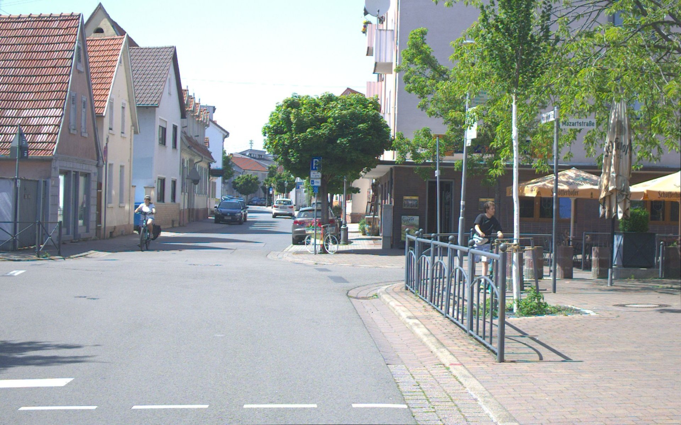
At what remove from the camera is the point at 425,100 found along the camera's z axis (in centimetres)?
4041

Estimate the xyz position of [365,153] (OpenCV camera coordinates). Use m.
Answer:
(0.83, -1.66, 37.22)

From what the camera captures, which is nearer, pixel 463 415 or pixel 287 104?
pixel 463 415

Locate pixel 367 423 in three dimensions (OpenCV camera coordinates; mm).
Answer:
(192, 1395, 7903)

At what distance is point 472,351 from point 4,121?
2980 cm

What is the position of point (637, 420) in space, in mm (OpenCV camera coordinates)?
(1944, 1376, 7896)

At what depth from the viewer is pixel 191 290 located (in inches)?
806

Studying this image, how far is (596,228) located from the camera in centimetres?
4032

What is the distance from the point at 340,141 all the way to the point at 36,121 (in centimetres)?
968

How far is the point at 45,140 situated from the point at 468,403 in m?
31.0

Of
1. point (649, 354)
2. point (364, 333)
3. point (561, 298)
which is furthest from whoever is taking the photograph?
point (561, 298)

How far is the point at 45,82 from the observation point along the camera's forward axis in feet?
129

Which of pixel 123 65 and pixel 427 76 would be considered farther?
pixel 123 65

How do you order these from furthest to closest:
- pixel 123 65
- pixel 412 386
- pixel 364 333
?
pixel 123 65 > pixel 364 333 > pixel 412 386

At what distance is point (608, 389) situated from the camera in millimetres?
9245

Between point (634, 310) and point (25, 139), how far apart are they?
2183cm

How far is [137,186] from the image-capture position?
4990cm

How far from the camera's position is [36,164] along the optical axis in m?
37.7

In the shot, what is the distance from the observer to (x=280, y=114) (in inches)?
1542

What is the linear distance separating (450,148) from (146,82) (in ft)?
64.5

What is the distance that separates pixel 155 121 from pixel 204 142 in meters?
13.3

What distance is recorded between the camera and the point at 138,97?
163 ft

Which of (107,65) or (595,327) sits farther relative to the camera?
(107,65)
